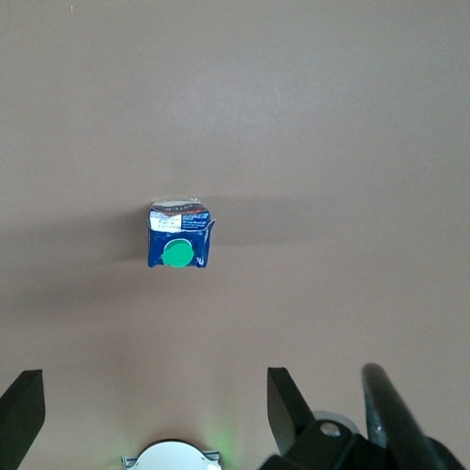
(1) How far in front of the end effector tip, along its axis, is the dark-blue milk carton located at (x=179, y=222) (inches)?
Solution: 10.3 inches
(2) Gripper needs to go left or right to reach the dark-blue milk carton located at (x=179, y=222)?
Solution: right
(3) fingertips to the green cap located at (x=176, y=252), forward component along the tool axis only (inches)?
Solution: 10.2 inches
(4) How much left-right adjustment before the fingers are lined up with the green cap located at (x=176, y=252) (inches)?
Solution: right: 0.4 inches
(5) For pointing straight at the dark-blue milk carton located at (x=179, y=222), is the needed shift up or down in the camera frame?
Solution: up
(6) Vertically, in the gripper's view, how far is the green cap located at (x=176, y=252) from the jaws' center line (inches)?
Solution: up: 0.5 inches
